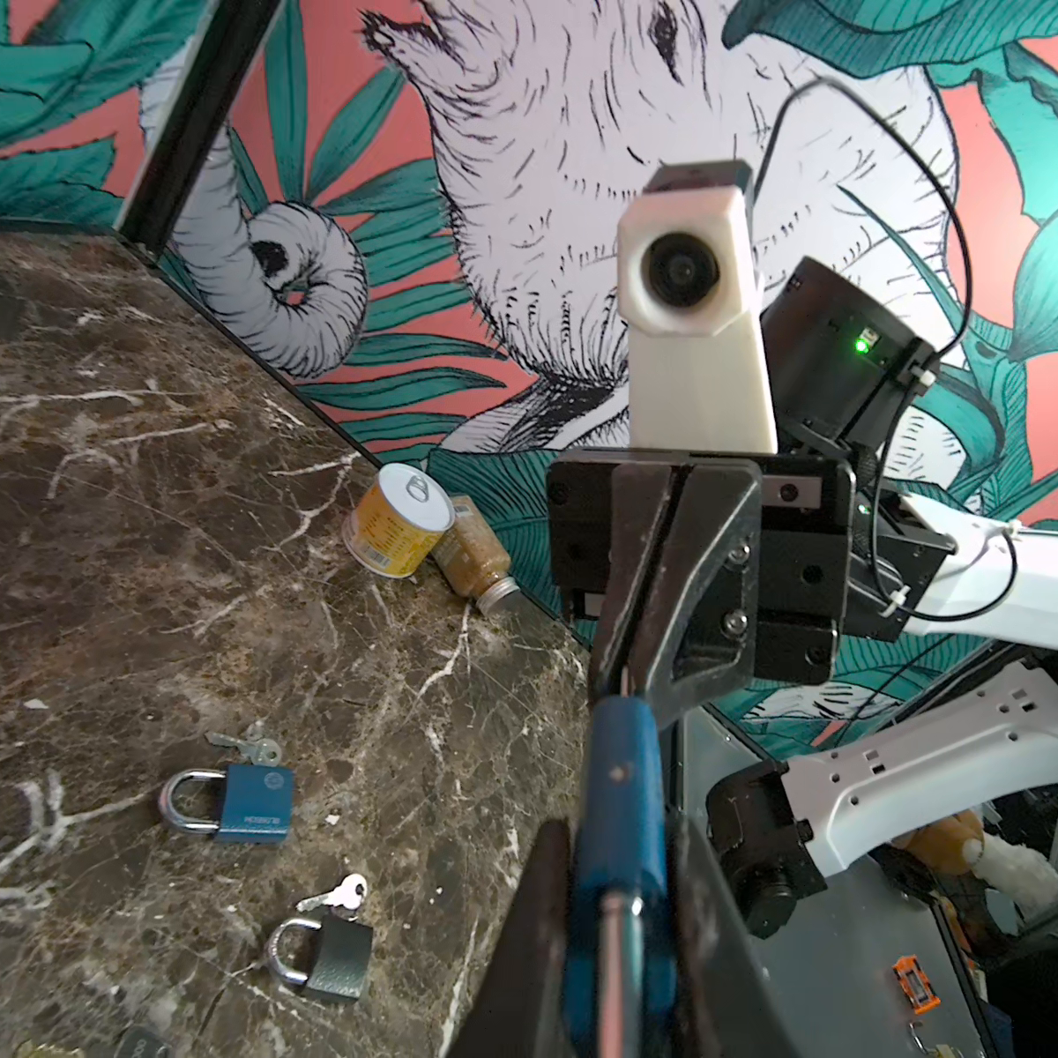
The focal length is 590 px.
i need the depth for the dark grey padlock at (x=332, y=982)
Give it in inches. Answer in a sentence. Along the camera's viewing axis, the dark grey padlock at (x=332, y=982) is 11.6 inches out.
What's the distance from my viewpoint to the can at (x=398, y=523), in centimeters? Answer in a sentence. Relative to the camera, the can at (x=398, y=523) sits at a depth of 49.9 centimeters.
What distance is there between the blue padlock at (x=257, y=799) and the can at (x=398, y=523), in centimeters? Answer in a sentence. The direct distance between the blue padlock at (x=257, y=799) and the can at (x=398, y=523) works out to 22.3 centimeters.
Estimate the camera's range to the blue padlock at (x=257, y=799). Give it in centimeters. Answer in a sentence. In camera coordinates, the blue padlock at (x=257, y=799) has a depth of 32.4 centimeters.
